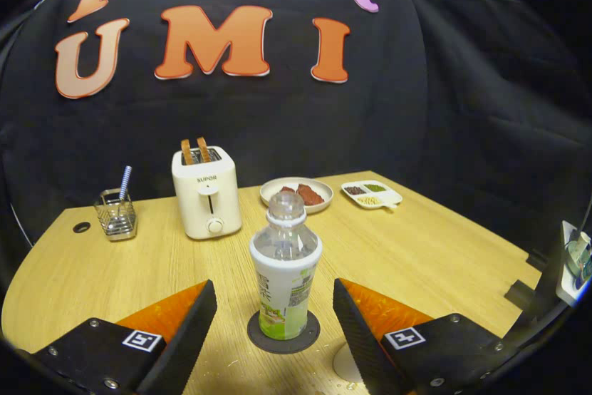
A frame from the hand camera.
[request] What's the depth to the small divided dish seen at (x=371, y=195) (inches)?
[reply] Roughly 24 inches.
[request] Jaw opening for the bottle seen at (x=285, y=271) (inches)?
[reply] 2 inches wide.
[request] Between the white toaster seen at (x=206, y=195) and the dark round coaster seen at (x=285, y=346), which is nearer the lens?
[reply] Pretty sure it's the dark round coaster.
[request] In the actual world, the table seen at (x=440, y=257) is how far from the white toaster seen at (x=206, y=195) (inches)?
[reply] Straight line: 19 inches.
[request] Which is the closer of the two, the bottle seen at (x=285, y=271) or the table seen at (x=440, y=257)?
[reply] The bottle, I think.
